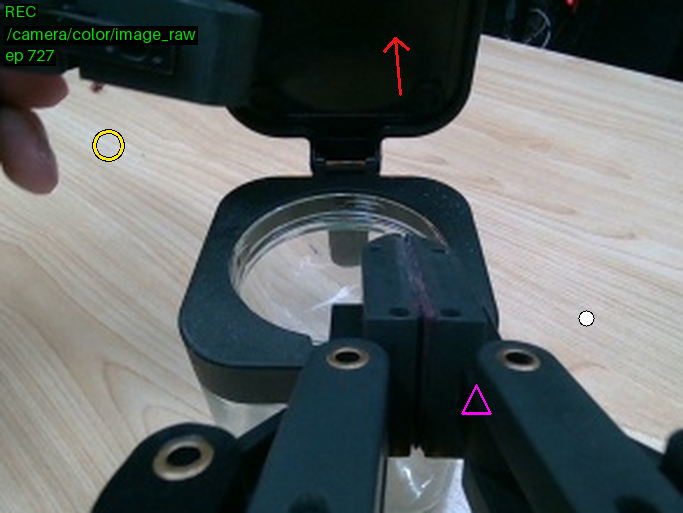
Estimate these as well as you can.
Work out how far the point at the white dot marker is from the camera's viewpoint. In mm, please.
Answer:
Roughly 219 millimetres.
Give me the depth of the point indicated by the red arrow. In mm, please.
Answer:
It's roughly 133 millimetres from the lens.
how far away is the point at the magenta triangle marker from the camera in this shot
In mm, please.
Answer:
The depth is 72 millimetres.
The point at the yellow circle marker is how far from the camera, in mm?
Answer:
Depth: 352 millimetres.
